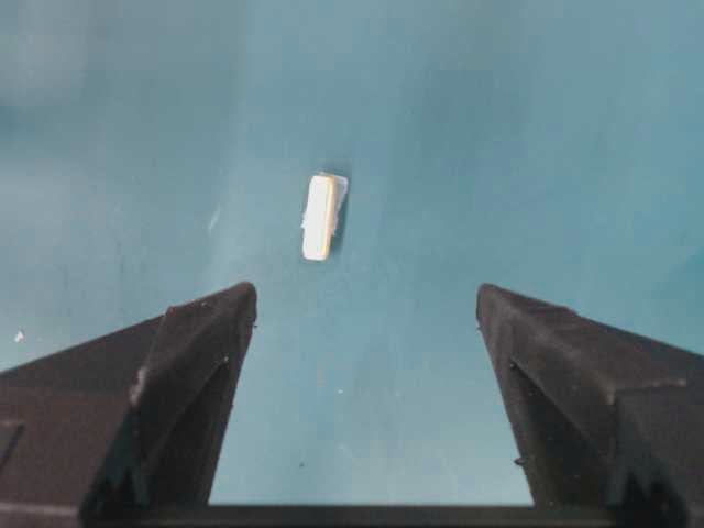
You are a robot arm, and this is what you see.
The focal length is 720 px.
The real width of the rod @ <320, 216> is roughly 11 mm.
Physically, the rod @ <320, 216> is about 26 mm in length.
